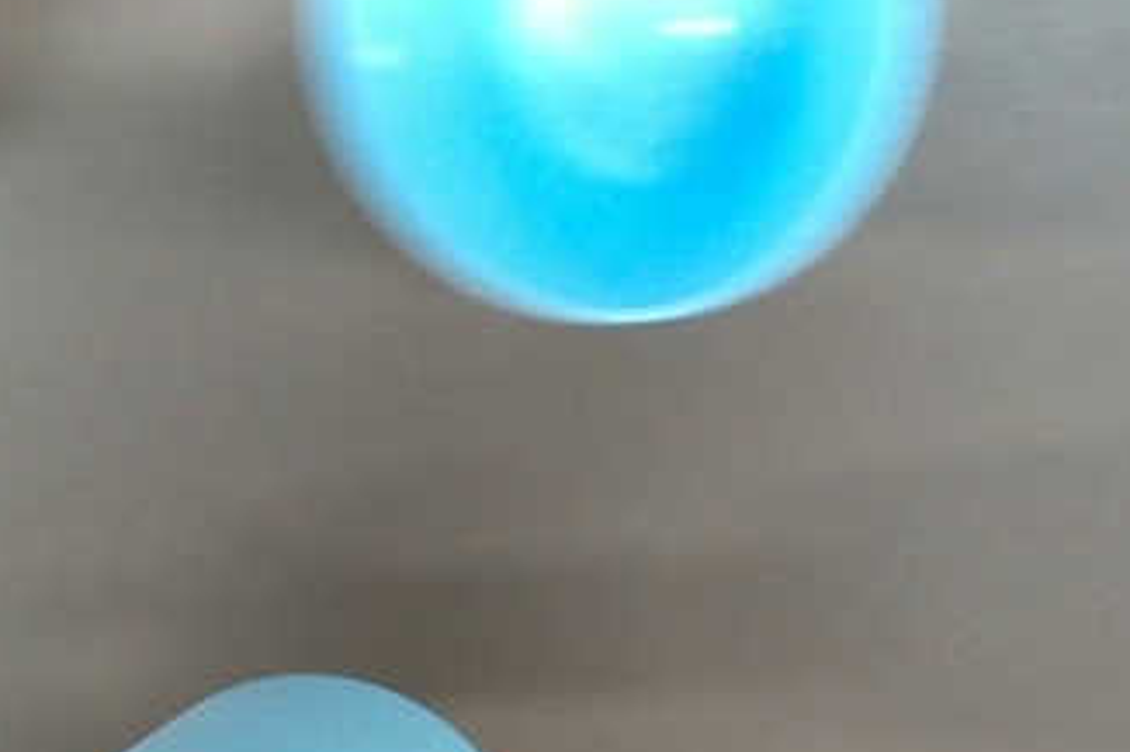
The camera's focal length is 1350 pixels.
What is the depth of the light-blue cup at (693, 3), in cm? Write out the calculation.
Physical size ≈ 12.1 cm
Opposite edges: (303, 3), (941, 3)
Apparent size = 941 - 303 = 638 px
Distance = focal length × physical size / apparent size = 1350 × 12.1 / 638 = 25.6 cm
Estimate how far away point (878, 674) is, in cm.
28.8
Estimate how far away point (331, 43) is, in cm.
26.0
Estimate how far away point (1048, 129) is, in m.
0.25
